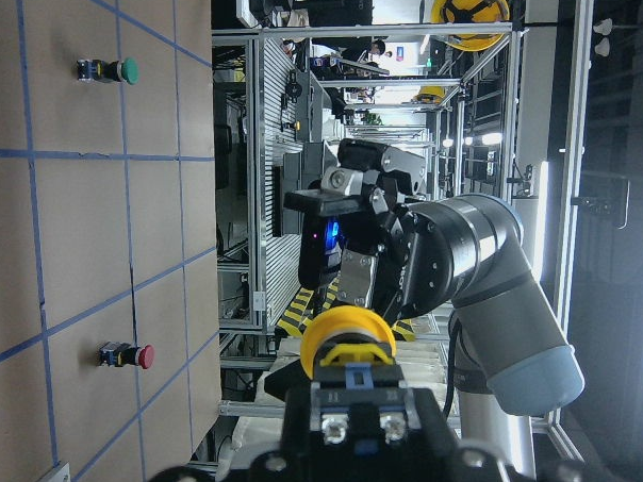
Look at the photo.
Assess if the point at (x=361, y=205) is at a larger distance from the camera than the point at (x=64, y=88). Answer yes or no.
No.
does the camera sit more than 24 centimeters from the point at (x=369, y=424)
Answer yes or no.
No.
Estimate how far from the lens the point at (x=147, y=327) is. Use a full sentence.
The camera's distance to the point at (x=147, y=327) comes out to 96 centimeters.
